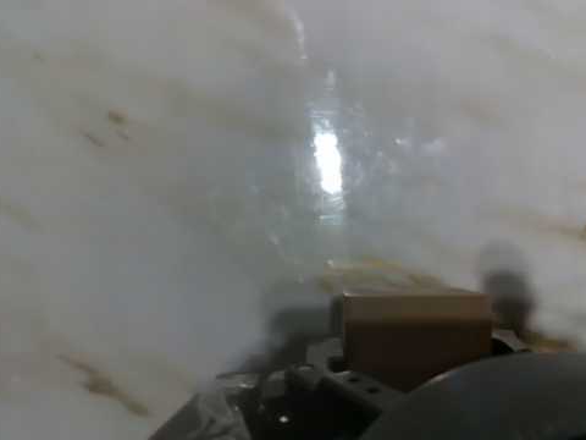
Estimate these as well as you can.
depth from camera for the spot at [22, 117]
Roughly is fine.

about 31 cm

Estimate the distance between the camera and the spot at [571, 248]. Roughly is fine.

about 29 cm

How far is the spot at [203, 95] from where the picture was taken? Roughly is fine.

about 30 cm

At what distance from the camera does the spot at [255, 326] appear? Roughly is fine.

about 30 cm

